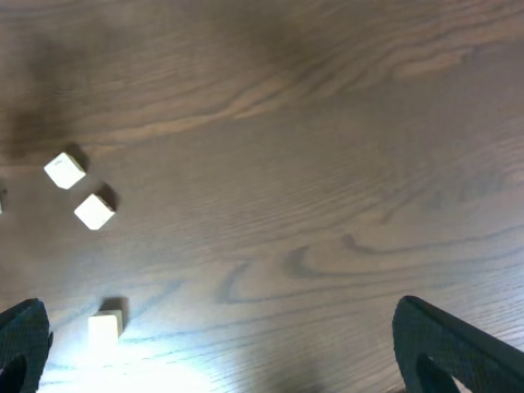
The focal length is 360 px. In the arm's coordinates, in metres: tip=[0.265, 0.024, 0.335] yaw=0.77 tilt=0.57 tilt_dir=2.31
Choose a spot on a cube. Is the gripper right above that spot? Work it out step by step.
Cube: at (63, 169)
Where the gripper would land: (210, 261)
Offset right in the picture ≈ -0.173 m
Offset up in the picture ≈ 0.107 m
Picture right, in the arm's axes = (cos(yaw), sin(yaw)) = (cos(0.77), sin(0.77)) = (0.718, 0.696)
Picture up, in the arm's axes = (-sin(yaw), cos(yaw)) = (-0.696, 0.718)
Move = offset right * picture right + offset up * picture up = -0.173 * (0.718, 0.696) + 0.107 * (-0.696, 0.718) = (-0.199, -0.044) m
New position = tip + move = (0.265, 0.024) + (-0.199, -0.044) = (0.066, -0.020) m
Length of the move = sqrt((-0.199)^2 + (-0.044)^2) = 0.204 m
Lined up (within 0.02 m)? 0.204 >= 0.02, so no
